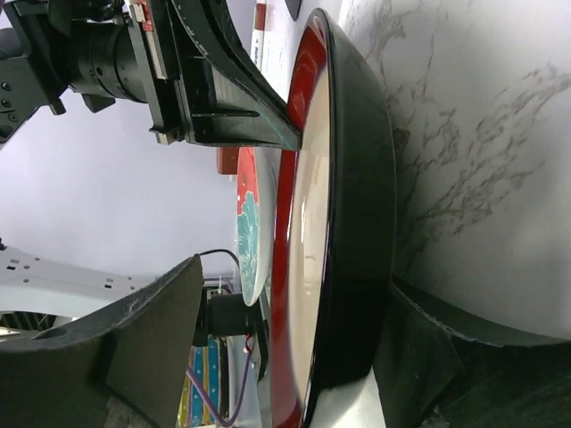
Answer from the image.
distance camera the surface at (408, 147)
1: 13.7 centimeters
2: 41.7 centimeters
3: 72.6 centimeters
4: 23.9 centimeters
1
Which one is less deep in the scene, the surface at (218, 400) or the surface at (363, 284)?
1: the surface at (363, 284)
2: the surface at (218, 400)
1
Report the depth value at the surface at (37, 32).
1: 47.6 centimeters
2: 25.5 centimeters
2
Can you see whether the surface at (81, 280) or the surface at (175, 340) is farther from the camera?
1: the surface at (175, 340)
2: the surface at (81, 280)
2
